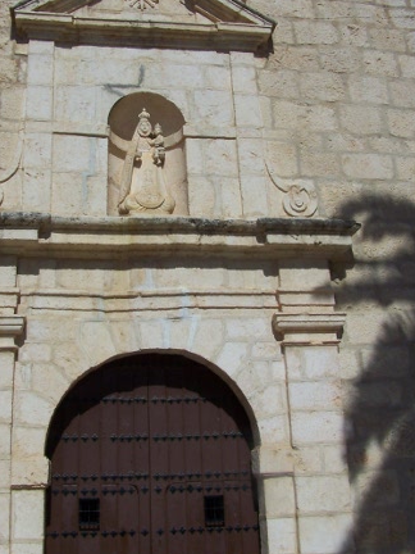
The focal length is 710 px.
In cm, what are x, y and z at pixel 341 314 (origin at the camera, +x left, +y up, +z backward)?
(-86, -24, -463)

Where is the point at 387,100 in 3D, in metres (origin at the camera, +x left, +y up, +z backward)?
(-1.35, 1.32, -5.35)

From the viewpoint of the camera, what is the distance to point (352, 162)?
5108 mm

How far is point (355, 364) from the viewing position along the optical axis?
15.1 feet

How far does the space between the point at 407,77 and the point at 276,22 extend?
1.10m

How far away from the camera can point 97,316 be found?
4401 millimetres

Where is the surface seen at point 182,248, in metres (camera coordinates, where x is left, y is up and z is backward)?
(0.16, 0.19, -4.53)

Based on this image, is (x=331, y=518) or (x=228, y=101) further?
(x=228, y=101)

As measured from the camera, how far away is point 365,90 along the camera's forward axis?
210 inches

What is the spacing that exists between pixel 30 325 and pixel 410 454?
250cm

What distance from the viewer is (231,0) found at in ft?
17.0

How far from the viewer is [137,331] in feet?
14.4

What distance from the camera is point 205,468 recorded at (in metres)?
4.43

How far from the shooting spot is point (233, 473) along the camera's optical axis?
445cm

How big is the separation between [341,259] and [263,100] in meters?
1.32

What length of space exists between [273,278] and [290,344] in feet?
1.50

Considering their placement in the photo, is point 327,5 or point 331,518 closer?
point 331,518

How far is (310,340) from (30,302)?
5.84ft

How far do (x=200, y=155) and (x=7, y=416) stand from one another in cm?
216

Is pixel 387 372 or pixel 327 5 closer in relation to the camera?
pixel 387 372

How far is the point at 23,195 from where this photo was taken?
4535 millimetres
